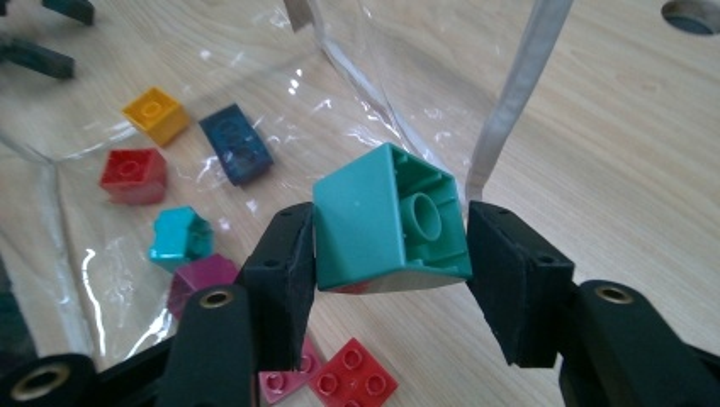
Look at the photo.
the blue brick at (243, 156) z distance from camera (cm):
25.2
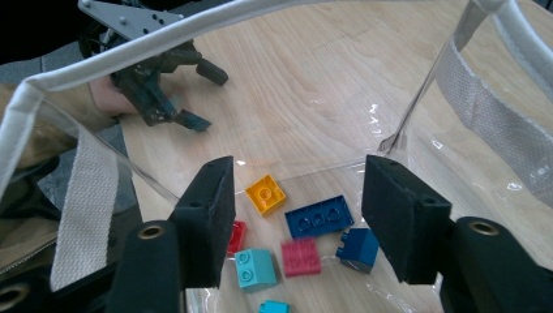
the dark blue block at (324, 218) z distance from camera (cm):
28.3
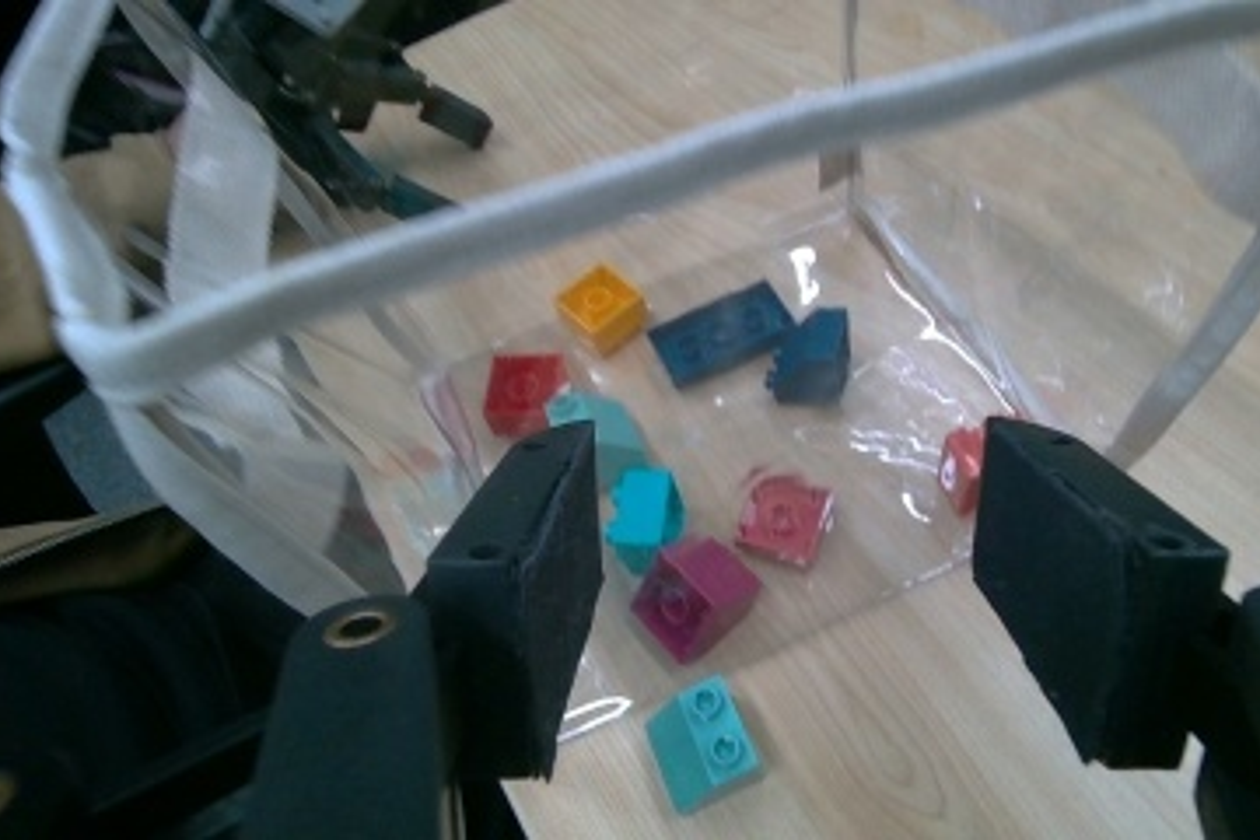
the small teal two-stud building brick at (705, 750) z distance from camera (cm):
24.1
